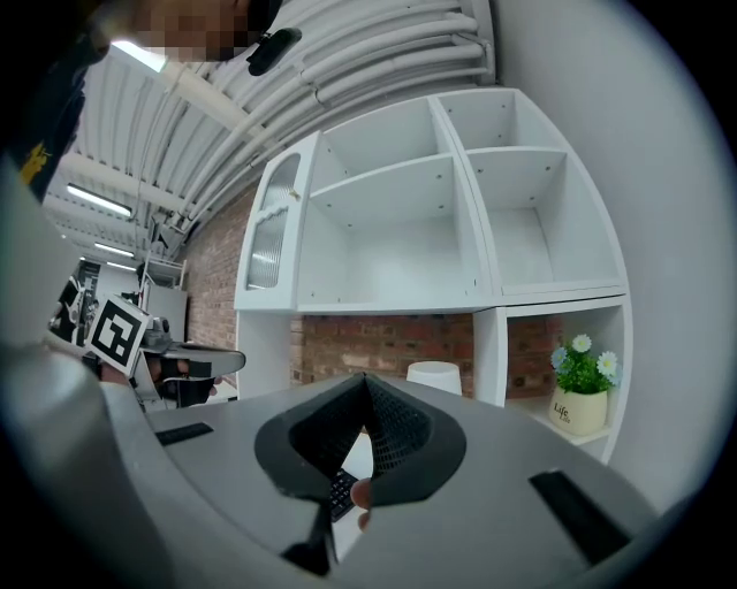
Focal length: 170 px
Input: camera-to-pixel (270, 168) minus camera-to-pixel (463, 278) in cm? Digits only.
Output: 12.6
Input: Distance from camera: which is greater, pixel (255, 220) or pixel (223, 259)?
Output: pixel (223, 259)
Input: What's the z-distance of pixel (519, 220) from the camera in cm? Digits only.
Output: 42.8
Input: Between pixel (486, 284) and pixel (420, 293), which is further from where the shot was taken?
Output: pixel (420, 293)
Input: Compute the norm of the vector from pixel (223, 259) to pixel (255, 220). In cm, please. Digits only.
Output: 121.1
